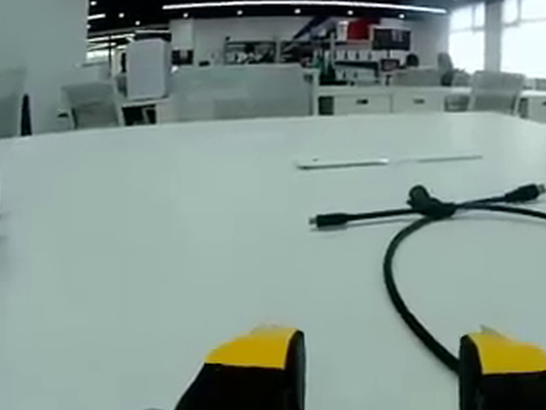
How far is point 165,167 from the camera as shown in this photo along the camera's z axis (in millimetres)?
581

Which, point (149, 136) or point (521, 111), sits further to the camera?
point (521, 111)

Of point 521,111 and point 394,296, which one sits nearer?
point 394,296

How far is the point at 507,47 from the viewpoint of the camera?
4.913 meters

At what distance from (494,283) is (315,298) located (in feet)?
0.392

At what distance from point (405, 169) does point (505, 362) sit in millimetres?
454

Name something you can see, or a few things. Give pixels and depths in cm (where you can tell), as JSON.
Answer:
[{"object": "white table", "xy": [133, 267], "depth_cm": 28.3}, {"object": "black charging cable", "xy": [401, 294]}, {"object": "thin pale strip", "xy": [366, 162], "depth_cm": 54.1}]

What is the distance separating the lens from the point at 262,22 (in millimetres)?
5509

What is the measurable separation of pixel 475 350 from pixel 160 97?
2538 mm

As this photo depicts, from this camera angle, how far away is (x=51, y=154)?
2.382 ft

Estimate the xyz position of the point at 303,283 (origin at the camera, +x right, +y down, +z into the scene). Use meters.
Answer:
(0.019, 0.053, 0.252)

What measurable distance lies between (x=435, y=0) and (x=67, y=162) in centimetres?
647.0

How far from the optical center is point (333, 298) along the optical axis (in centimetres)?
23.3

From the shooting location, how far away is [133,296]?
24.5 cm

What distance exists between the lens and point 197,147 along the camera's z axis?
0.725 meters

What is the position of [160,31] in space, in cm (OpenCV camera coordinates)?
(-201.1, -271.9, 559.9)

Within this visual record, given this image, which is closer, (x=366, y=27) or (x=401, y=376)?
(x=401, y=376)

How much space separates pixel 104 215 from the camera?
391 millimetres
